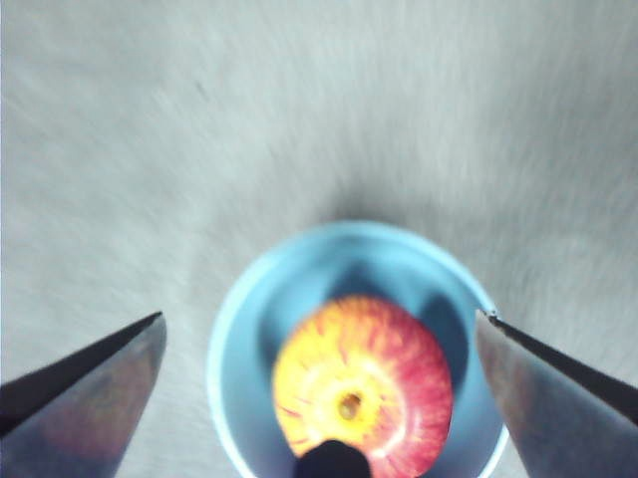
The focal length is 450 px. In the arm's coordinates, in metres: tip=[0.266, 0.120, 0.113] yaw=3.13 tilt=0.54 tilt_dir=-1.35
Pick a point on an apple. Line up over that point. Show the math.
Apple: at (364, 382)
Going straight down, the gripper lands at: (339, 320)
Offset right in the image: about 0.009 m
Offset up in the image: about -0.022 m
Image right, in the arm's axes = (cos(yaw), sin(yaw)) = (cos(3.13), sin(3.13)) = (-1.000, 0.012)
Image up, in the arm's axes = (-sin(yaw), cos(yaw)) = (-0.012, -1.000)
Move = offset right * image right + offset up * image up = 0.009 * (-1.000, 0.012) + (-0.022) * (-0.012, -1.000) = (-0.009, 0.022) m
Target = tip + move = (0.266, 0.120) + (-0.009, 0.022) = (0.257, 0.142) m
Length of the move = sqrt((-0.009)^2 + 0.022^2) = 0.024 m
Lined up already (within 0.02 m)? 0.024 >= 0.02, so no
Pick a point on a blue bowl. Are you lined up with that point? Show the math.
Blue bowl: at (250, 349)
Going straight down, the gripper lands at: (339, 320)
Offset right in the image: about -0.045 m
Offset up in the image: about -0.014 m
Image right, in the arm's axes = (cos(yaw), sin(yaw)) = (cos(3.13), sin(3.13)) = (-1.000, 0.012)
Image up, in the arm's axes = (-sin(yaw), cos(yaw)) = (-0.012, -1.000)
Move = offset right * image right + offset up * image up = -0.045 * (-1.000, 0.012) + (-0.014) * (-0.012, -1.000) = (0.045, 0.013) m
Target = tip + move = (0.266, 0.120) + (0.045, 0.013) = (0.311, 0.133) m
Length of the move = sqrt(0.045^2 + 0.013^2) = 0.047 m
Lined up (within 0.02 m)? 0.047 >= 0.02, so no
